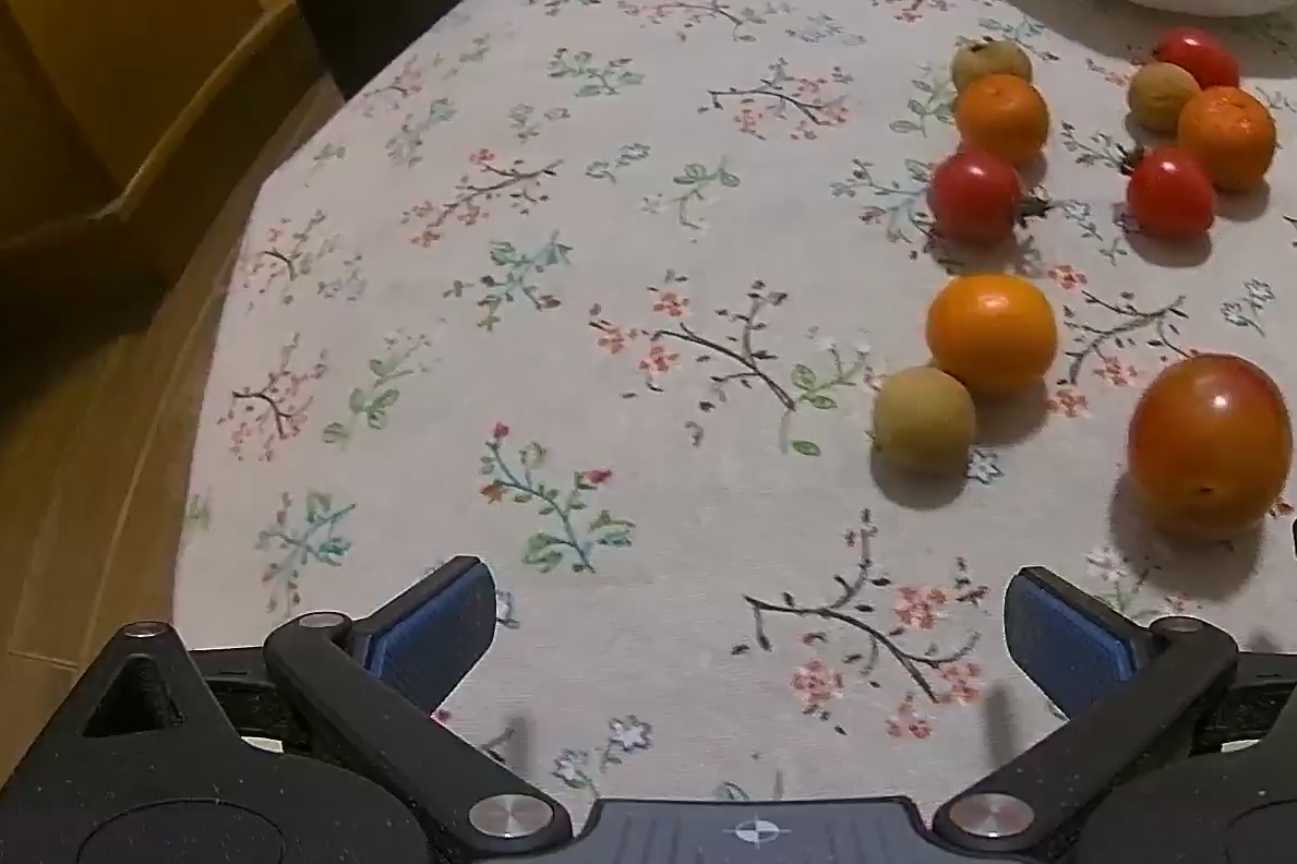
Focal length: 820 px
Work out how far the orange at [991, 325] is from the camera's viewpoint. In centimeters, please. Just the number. 18.5
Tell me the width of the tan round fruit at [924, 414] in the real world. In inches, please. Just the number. 0.9
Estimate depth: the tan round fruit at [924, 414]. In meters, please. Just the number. 0.181
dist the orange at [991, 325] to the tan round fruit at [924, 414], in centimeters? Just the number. 2.7
